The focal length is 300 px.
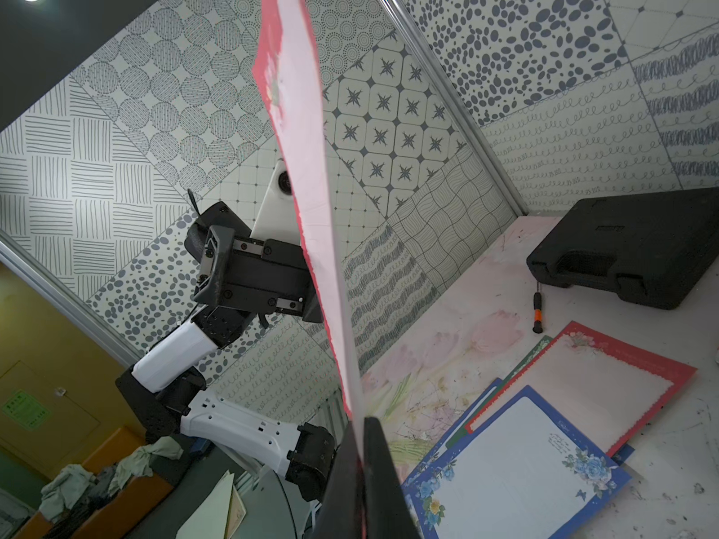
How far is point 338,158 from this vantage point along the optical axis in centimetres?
77.4

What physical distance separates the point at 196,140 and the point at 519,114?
2.440ft

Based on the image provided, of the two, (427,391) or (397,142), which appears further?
(397,142)

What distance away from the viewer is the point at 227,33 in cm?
67.3

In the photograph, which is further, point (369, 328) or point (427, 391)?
point (369, 328)

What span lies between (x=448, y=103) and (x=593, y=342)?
25.25 inches

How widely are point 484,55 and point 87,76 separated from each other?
0.846 meters

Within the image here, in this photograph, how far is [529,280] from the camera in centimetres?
66.0

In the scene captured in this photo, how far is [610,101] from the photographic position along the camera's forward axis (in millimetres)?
514

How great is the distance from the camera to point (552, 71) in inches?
22.01

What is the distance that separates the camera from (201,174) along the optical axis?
70.5 cm

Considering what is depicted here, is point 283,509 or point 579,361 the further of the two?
point 283,509

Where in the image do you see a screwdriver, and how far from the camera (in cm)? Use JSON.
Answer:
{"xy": [537, 313], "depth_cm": 56.5}

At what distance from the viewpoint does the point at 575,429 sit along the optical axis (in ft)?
1.309

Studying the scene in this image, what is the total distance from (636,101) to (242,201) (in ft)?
2.567

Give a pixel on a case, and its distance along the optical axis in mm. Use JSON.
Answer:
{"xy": [641, 242], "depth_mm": 456}

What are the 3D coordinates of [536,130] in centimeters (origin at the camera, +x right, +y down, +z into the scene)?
(39.8, -29.3, 67.6)

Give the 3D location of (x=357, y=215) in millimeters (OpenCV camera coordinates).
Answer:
(-6, -136, 808)

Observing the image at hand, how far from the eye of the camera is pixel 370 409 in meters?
0.713
